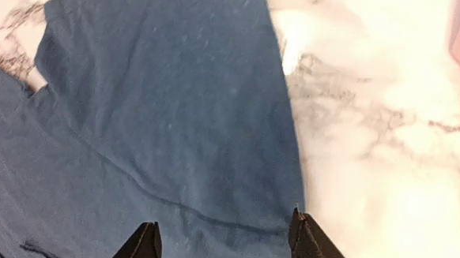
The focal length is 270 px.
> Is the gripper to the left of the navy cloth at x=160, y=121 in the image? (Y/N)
N.
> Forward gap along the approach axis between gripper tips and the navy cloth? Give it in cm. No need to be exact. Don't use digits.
Nine centimetres.
